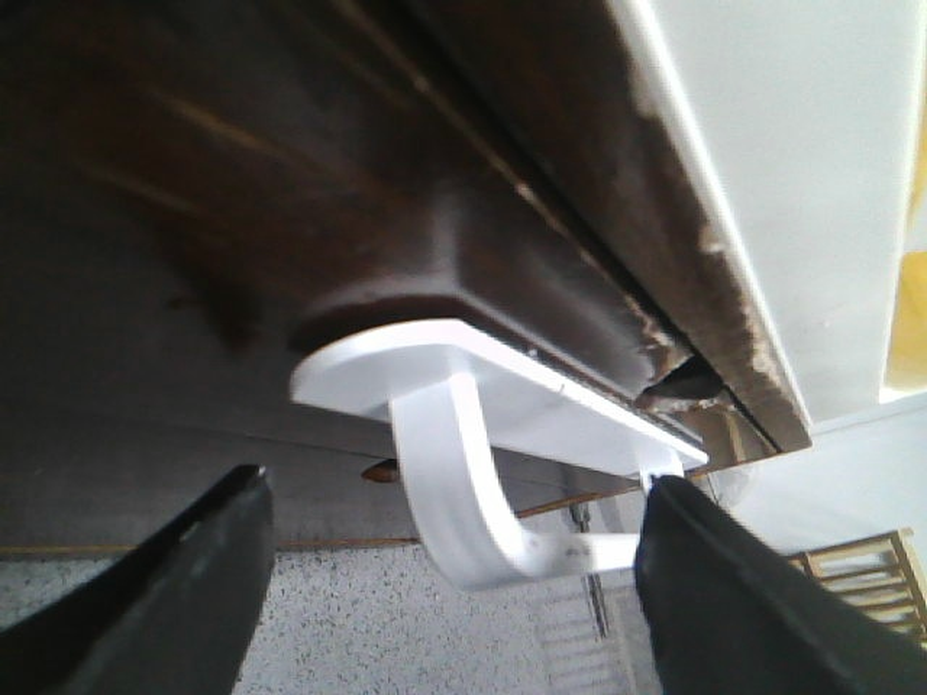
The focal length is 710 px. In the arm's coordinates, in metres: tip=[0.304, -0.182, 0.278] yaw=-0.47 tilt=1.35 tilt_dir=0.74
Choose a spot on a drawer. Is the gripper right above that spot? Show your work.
Drawer: pixel (291, 217)
Where the gripper would land: (461, 521)
Offset right in the image ≈ -0.062 m
Offset up in the image ≈ -0.001 m
Image right, in the arm's axes = (cos(yaw), sin(yaw)) = (cos(-0.47), sin(-0.47)) = (0.892, -0.453)
Image up, in the arm's axes = (-sin(yaw), cos(yaw)) = (0.453, 0.892)
Move = offset right * image right + offset up * image up = -0.062 * (0.892, -0.453) + (-0.001) * (0.453, 0.892) = (-0.056, 0.027) m
Target = tip + move = (0.304, -0.182) + (-0.056, 0.027) = (0.248, -0.155) m
Distance to move = sqrt((-0.056)^2 + 0.027^2) = 0.062 m
Lined up (within 0.02 m)? 0.062 >= 0.02, so no
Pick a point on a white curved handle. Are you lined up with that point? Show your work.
White curved handle: pixel (456, 494)
Where the gripper would land: (461, 521)
Offset right in the image ≈ -0.009 m
Offset up in the image ≈ -0.001 m
Image right, in the arm's axes = (cos(yaw), sin(yaw)) = (cos(-0.47), sin(-0.47)) = (0.892, -0.453)
Image up, in the arm's axes = (-sin(yaw), cos(yaw)) = (0.453, 0.892)
Move = offset right * image right + offset up * image up = -0.009 * (0.892, -0.453) + (-0.001) * (0.453, 0.892) = (-0.008, 0.003) m
Target = tip + move = (0.304, -0.182) + (-0.008, 0.003) = (0.296, -0.179) m
Distance to move = sqrt((-0.008)^2 + 0.003^2) = 0.009 m
Lined up (within 0.02 m)? 0.009 < 0.02, so yes
